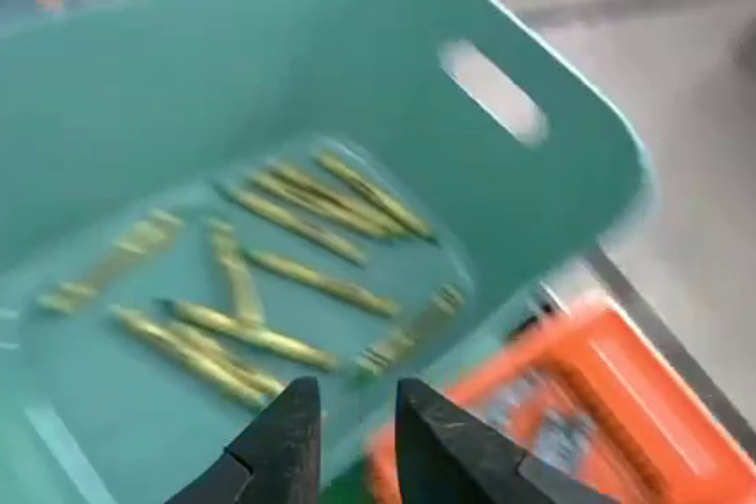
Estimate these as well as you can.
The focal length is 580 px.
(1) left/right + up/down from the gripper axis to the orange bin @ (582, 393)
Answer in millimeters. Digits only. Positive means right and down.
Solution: 131, 90
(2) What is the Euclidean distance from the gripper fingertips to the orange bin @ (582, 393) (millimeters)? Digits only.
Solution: 234
